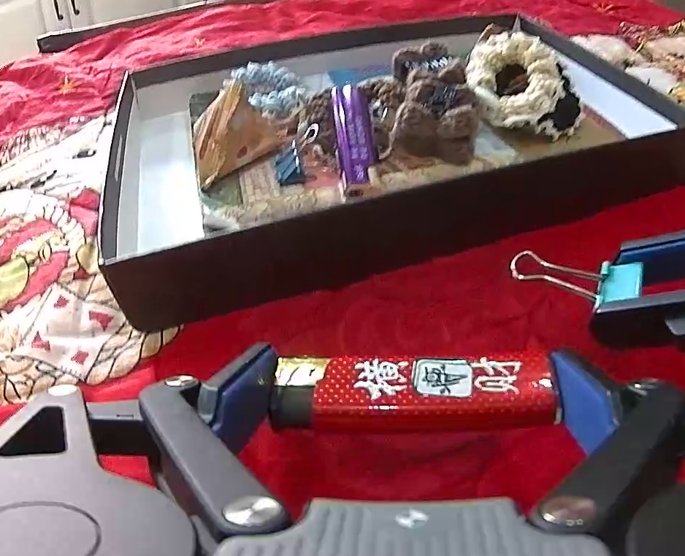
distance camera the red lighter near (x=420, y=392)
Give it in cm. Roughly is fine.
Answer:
14 cm.
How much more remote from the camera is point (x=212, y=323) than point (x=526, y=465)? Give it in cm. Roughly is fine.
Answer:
6 cm.
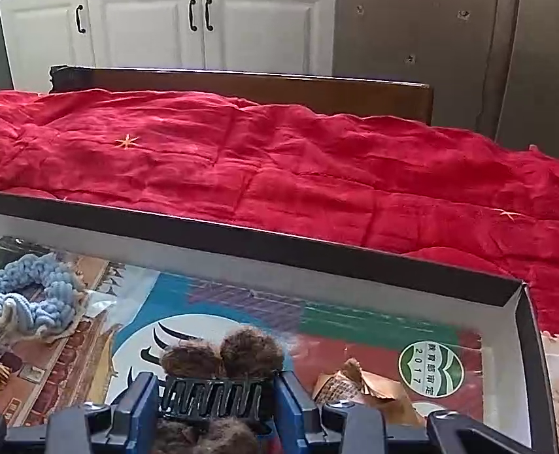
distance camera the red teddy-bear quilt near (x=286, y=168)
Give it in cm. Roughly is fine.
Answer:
35 cm.
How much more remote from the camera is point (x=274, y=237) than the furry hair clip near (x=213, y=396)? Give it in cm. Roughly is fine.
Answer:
9 cm.
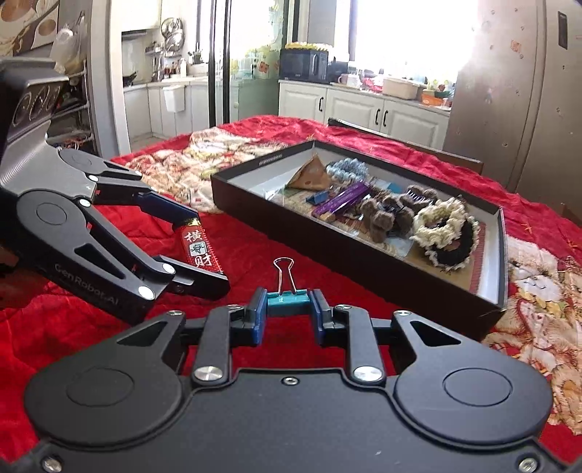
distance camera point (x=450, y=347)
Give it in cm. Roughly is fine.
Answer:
6 cm.
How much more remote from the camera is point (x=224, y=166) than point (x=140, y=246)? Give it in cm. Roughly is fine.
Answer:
18 cm.
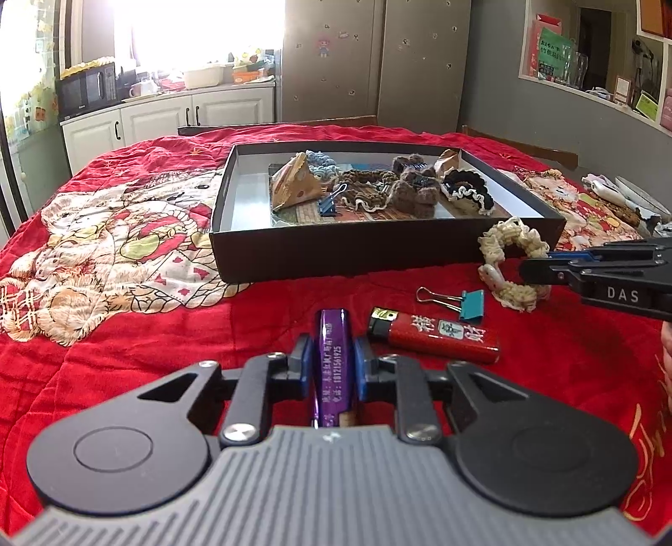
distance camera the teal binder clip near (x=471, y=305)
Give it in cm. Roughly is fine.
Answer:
20 cm.
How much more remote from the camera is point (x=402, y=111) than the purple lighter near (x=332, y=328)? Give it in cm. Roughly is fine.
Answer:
122 cm.
